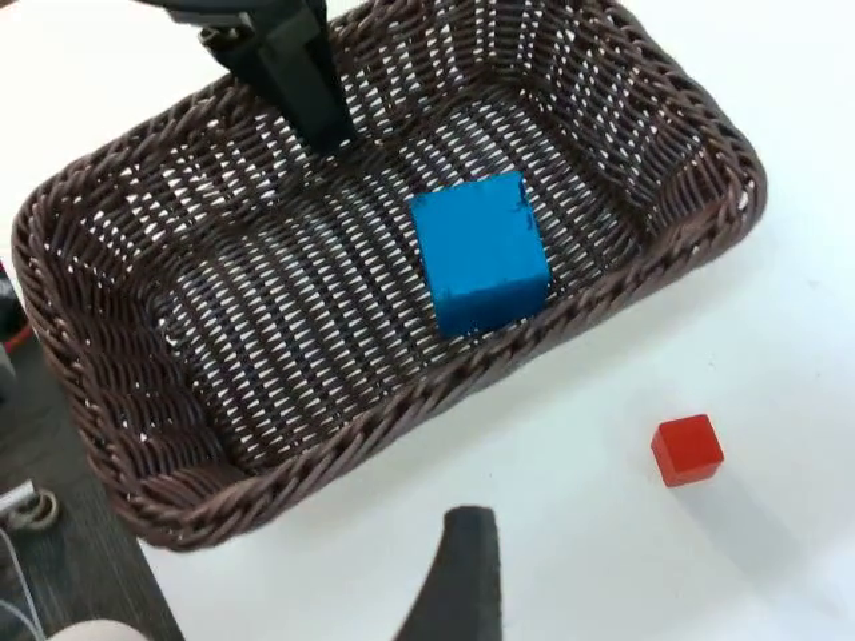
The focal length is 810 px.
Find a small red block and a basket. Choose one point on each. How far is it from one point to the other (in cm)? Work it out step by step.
Small red block: at (688, 450), depth ≈ 44.7 cm
Basket: at (122, 442), depth ≈ 36.1 cm
Offset in the image plane ≈ 27.7 cm
Depth offset = 44.7 − 36.1 = 8.6 cm
Total distance = √(offset in the image plane² + depth offset²) = √(27.7² + 8.6²) = 29.0 cm
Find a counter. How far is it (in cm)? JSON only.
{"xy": [748, 335], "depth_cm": 51.1}
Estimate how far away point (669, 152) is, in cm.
42.9
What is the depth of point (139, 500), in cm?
33.3
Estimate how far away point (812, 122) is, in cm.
58.9
